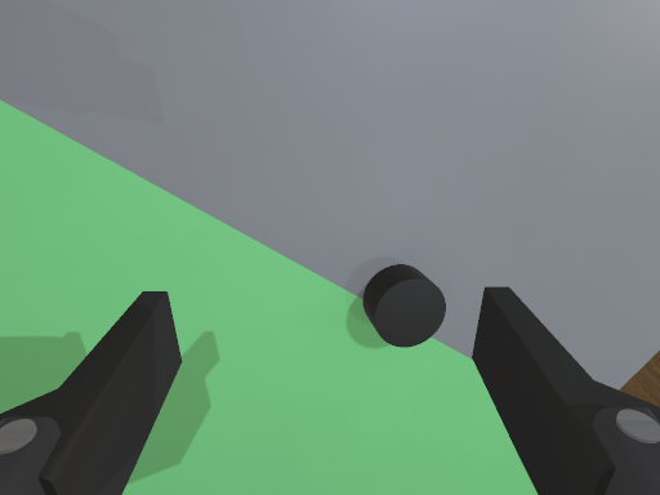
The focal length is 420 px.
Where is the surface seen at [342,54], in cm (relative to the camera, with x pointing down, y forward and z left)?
(-9.2, 19.9, -0.6)

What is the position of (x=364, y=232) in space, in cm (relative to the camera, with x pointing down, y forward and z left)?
(-0.8, 23.0, -1.9)

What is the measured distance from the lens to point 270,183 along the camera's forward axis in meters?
0.211

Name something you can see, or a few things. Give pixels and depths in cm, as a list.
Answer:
- cylinder [404, 306]: 22.4 cm

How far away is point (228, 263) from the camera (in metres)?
0.218

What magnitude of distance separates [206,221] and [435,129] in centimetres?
12.8

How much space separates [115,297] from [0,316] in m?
0.052

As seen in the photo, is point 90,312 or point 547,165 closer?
point 90,312

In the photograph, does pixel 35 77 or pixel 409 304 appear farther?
pixel 409 304

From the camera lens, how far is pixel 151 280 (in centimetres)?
21.2

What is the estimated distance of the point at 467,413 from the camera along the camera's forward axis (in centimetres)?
28.8

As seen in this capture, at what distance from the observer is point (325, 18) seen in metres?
0.193

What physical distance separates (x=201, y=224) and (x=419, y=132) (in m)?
0.122

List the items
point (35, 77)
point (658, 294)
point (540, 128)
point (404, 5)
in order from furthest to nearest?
1. point (658, 294)
2. point (540, 128)
3. point (404, 5)
4. point (35, 77)

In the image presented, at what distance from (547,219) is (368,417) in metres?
0.167

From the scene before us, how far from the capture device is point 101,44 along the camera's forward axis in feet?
0.581

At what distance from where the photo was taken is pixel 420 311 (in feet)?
0.747

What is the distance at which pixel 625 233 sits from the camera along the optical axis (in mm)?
271
